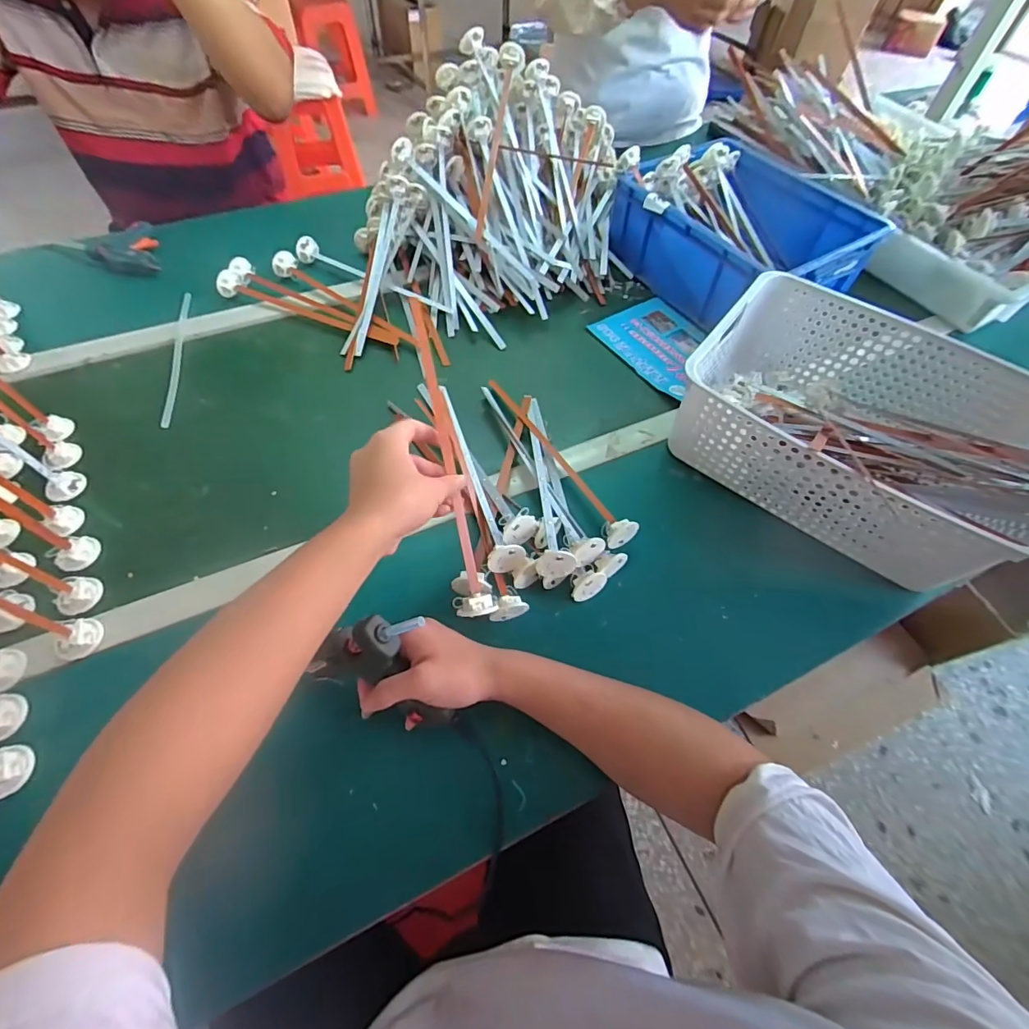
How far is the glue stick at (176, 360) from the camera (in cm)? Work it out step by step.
Edges: (187, 292), (165, 429)
Physical span ≈ 19.1 cm
Span in the image = √((187 - 165)² + (429 - 292)²) = 139 px
Focal length ≈ 480 px
Distance = focal length × physical span / span in the image = 480 × 19.1 / 139 = 66.0 cm
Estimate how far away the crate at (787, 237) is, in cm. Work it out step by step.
Edges: (627, 174), (849, 291)
Physical span ≈ 39.1 cm
Span in the image = √((849 - 627)² + (291 - 174)²) = 251 px
Distance = focal length × physical span / span in the image = 480 × 39.1 / 251 = 74.8 cm
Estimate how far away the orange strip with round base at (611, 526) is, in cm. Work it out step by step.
Edges: (488, 381), (625, 544)
Physical span ≈ 25.6 cm
Span in the image = √((625 - 488)² + (544 - 381)²) = 213 px
Distance = focal length × physical span / span in the image = 480 × 25.6 / 213 = 57.7 cm
